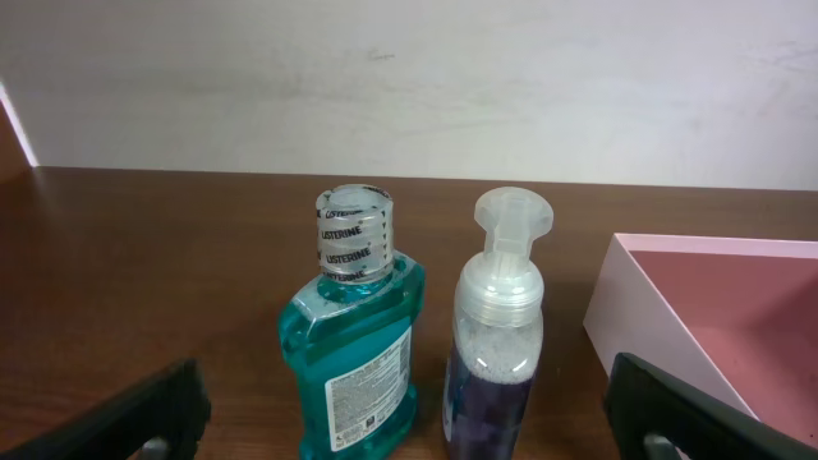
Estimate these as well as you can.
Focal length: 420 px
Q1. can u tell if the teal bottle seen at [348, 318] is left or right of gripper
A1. left

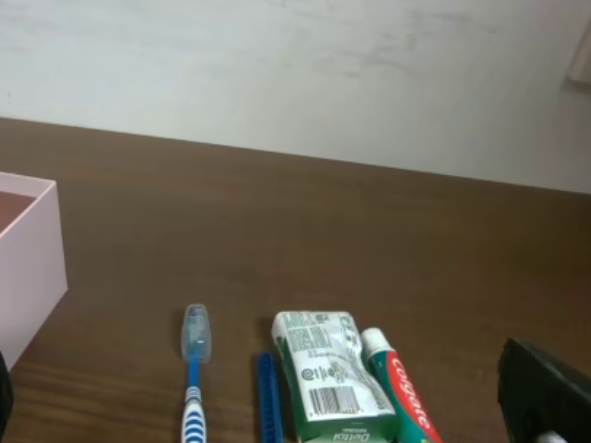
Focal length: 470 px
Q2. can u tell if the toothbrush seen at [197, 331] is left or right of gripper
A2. left

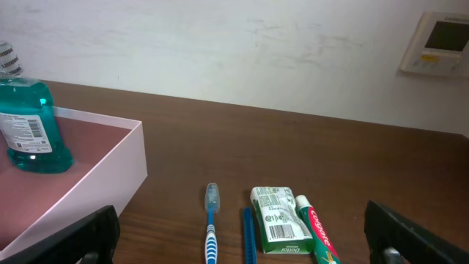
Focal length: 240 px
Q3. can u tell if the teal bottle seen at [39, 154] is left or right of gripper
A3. left

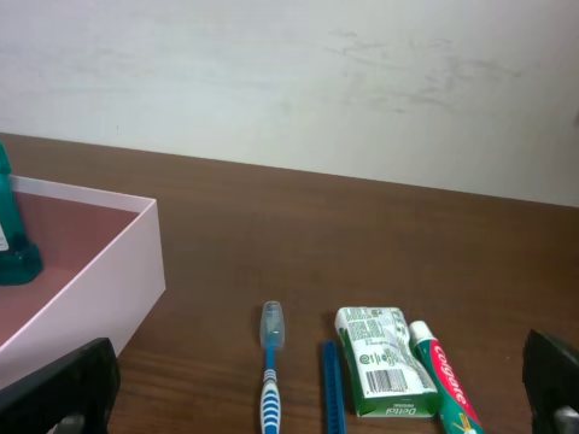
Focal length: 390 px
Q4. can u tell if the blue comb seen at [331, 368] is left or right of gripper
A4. right

